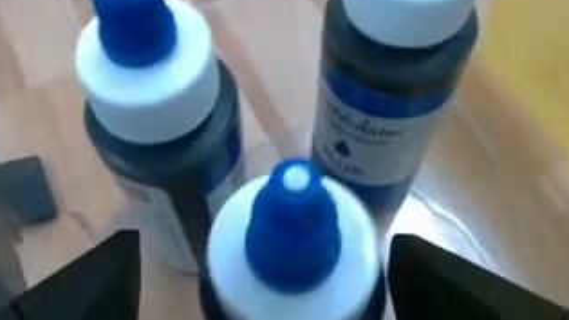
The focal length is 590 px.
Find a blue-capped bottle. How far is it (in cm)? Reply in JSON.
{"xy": [398, 38], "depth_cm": 12.0}
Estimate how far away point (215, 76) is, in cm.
11.5
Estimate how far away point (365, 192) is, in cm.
17.4
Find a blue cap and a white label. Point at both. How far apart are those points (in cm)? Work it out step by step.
Blue cap: pixel (136, 20), depth ≈ 9.7 cm
White label: pixel (369, 147), depth ≈ 15.3 cm
Offset across the image ≈ 5.7 cm
Depth offset = 15.3 - 9.7 = 5.6 cm
Straight-line distance = √(offset across the image² + depth offset²) = √(5.7² + 5.6²) = 8.0 cm
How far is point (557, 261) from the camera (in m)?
0.18
